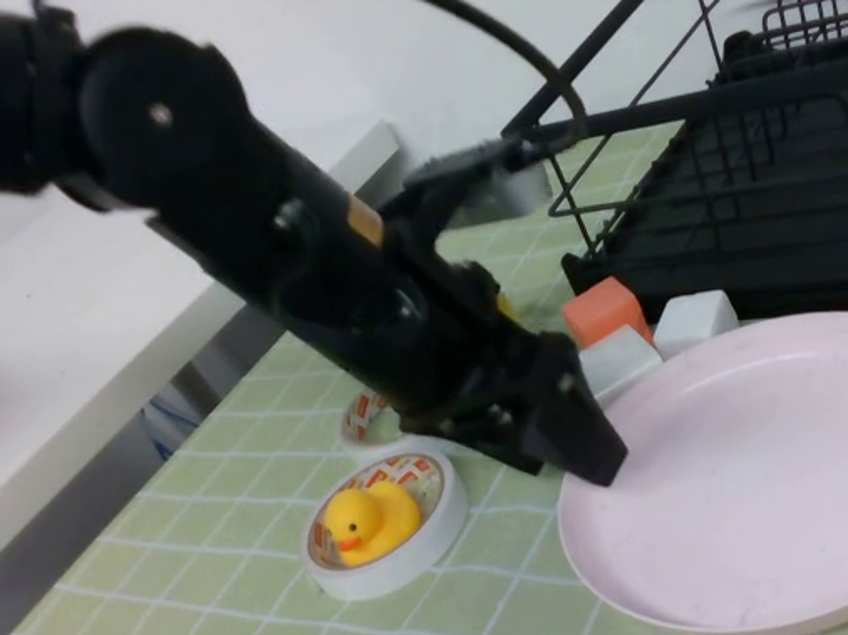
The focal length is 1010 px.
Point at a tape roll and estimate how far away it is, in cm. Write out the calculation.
Location: (426, 474)
Edge pixels: (312, 576), (456, 475)
Size in the image = √((456 − 312)² + (576 − 475)²) = 176 px
Real size ≈ 8.7 cm
Depth = focal length × real size / size in the image = 1010 × 8.7 / 176 = 49.9 cm
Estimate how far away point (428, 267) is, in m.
0.391
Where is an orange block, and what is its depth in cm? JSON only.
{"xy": [609, 307], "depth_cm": 53.7}
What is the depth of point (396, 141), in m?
1.006
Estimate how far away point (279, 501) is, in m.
0.592
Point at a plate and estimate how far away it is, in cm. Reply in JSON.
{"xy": [813, 453], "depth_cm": 44.7}
